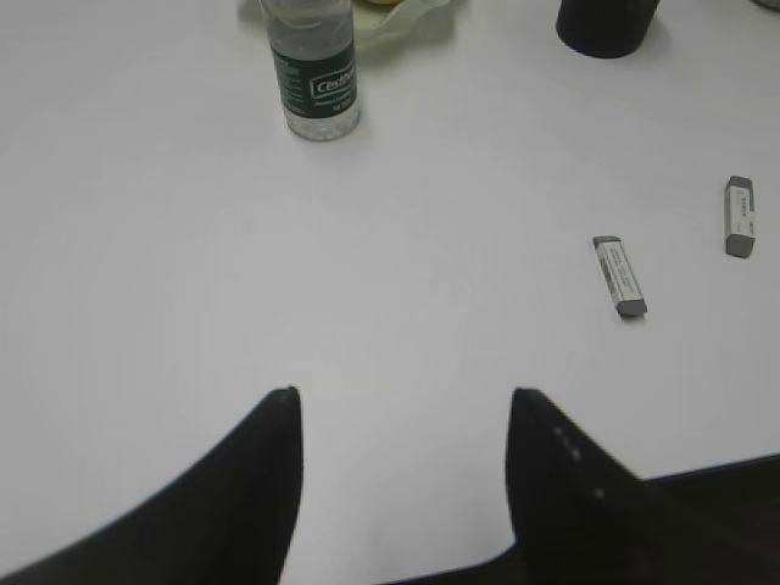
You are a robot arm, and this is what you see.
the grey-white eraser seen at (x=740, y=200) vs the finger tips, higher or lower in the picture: higher
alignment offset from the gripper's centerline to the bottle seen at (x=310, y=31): left by 2.2 in / up by 3.2 in
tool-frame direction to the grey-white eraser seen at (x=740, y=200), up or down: down
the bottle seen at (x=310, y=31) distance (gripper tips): 13.1 in
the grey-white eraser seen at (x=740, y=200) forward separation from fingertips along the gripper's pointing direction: 12.5 in
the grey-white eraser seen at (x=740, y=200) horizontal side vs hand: right
